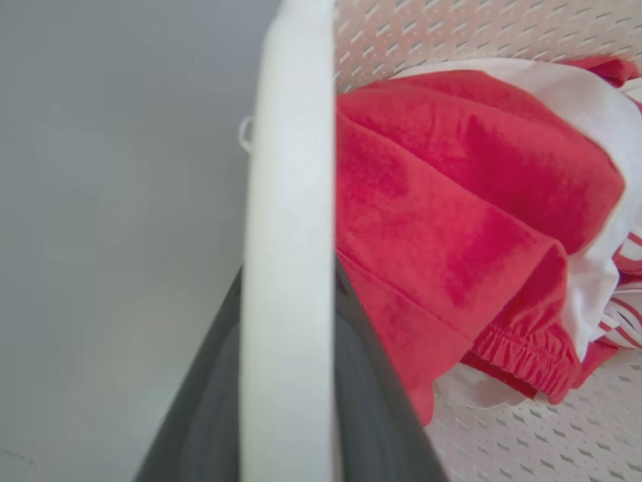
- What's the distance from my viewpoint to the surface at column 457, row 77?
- 135mm.
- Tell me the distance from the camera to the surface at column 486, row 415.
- 181mm.
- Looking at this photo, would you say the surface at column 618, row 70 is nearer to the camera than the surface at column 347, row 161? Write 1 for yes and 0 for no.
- 0
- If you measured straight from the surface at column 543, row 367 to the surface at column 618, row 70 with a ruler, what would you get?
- 131mm.
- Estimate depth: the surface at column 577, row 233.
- 143mm.
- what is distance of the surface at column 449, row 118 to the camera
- 121mm.
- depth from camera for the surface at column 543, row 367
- 143mm.
